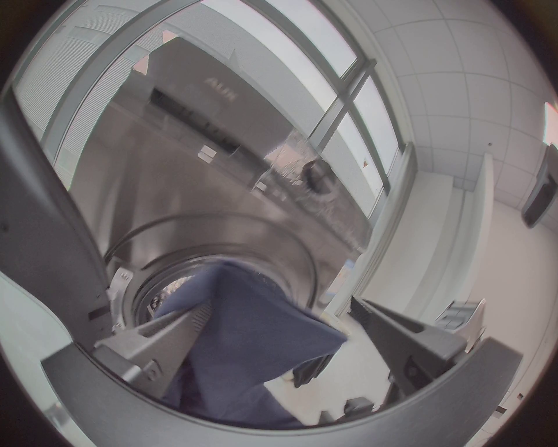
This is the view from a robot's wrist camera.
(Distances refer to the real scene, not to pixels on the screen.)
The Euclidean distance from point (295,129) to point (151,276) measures 295 millimeters.
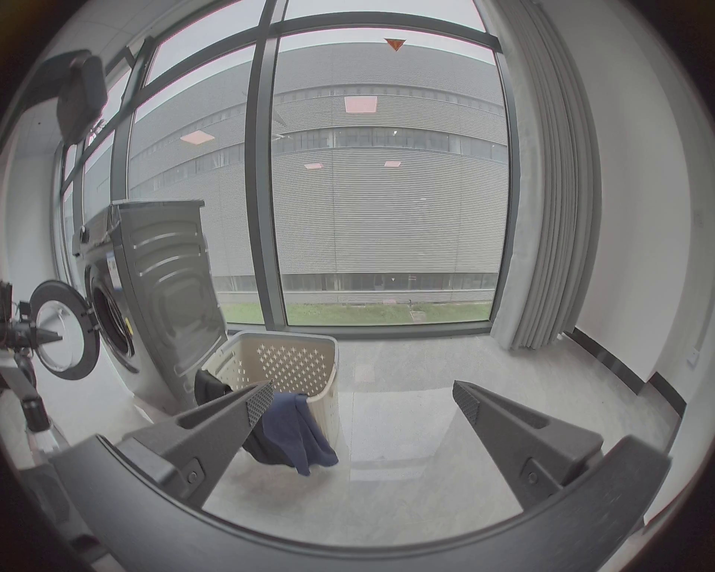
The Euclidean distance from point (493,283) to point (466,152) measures 855 millimeters.
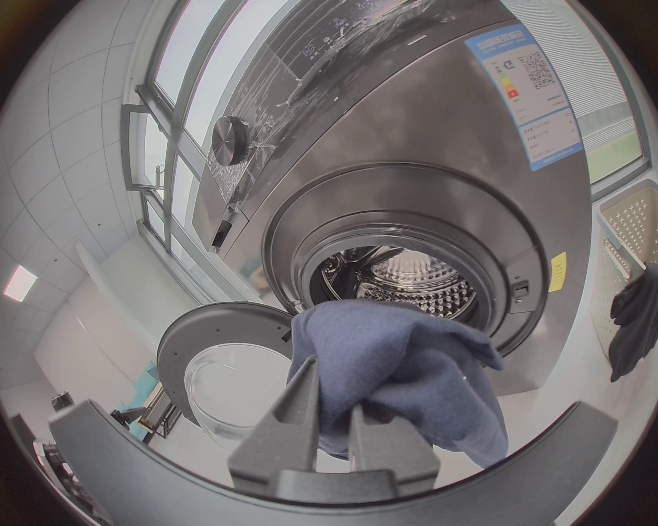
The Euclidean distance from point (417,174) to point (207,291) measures 4092 millimeters.
